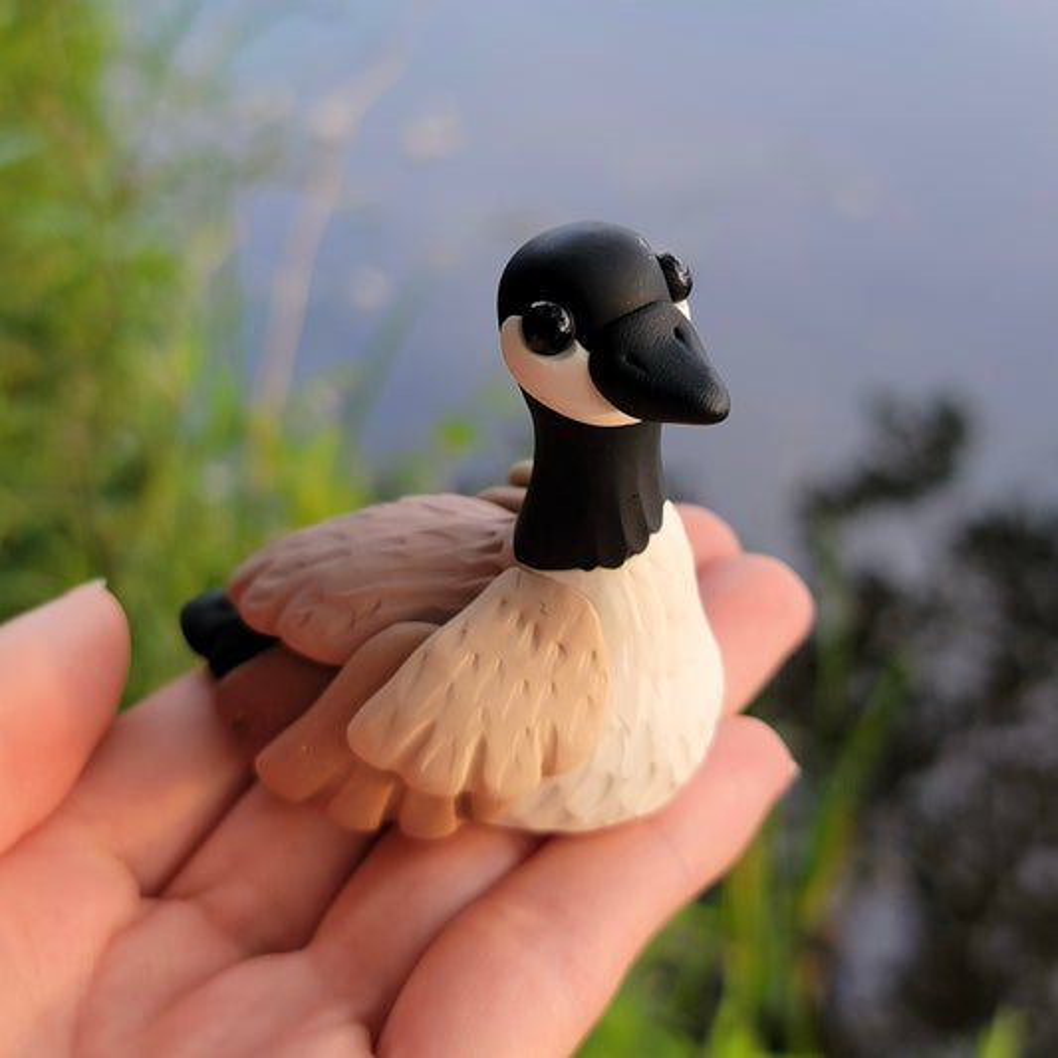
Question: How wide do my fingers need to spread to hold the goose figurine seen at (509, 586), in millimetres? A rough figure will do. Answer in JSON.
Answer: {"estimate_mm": 46}

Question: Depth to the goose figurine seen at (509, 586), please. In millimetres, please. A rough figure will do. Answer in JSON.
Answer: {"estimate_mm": 206}

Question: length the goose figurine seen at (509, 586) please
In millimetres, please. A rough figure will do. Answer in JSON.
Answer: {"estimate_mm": 72}

